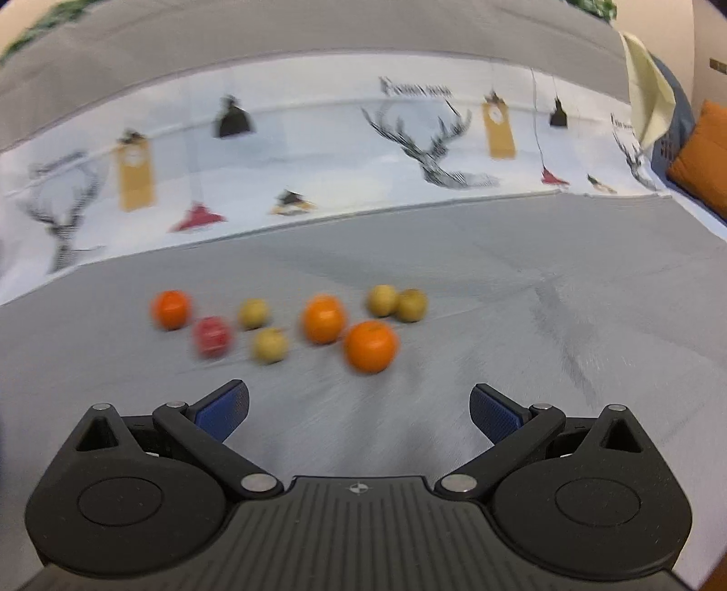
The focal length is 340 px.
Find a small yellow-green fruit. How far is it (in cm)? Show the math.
Pixel: (253, 314)
Edges: (253, 298), (253, 329)
Span in pixels = 329 − 298 = 31 px
Physical span ≈ 2.5 cm
Depth = focal length × physical span ÷ span in pixels = 340 × 2.5 ÷ 31 = 27.4 cm
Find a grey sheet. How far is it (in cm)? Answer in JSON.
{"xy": [581, 304], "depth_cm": 27.5}
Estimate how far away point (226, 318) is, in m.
0.284
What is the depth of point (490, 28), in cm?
43.8
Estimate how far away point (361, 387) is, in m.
0.223
